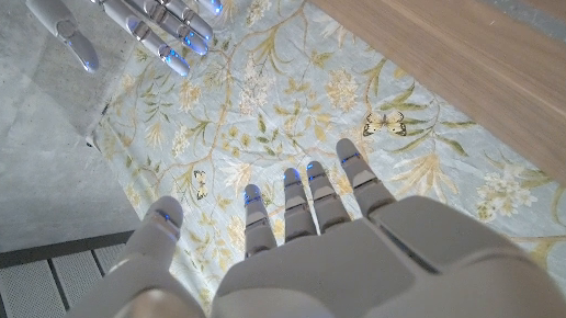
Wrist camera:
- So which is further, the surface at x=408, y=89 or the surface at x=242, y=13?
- The surface at x=242, y=13.
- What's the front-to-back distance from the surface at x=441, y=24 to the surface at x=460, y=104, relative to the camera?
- 5 inches.
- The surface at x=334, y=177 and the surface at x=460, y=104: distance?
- 10 inches.
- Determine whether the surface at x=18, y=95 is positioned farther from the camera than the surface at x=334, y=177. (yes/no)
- Yes.
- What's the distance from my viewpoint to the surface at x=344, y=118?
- 21 inches.
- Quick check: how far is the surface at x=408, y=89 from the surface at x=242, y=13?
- 19 inches.
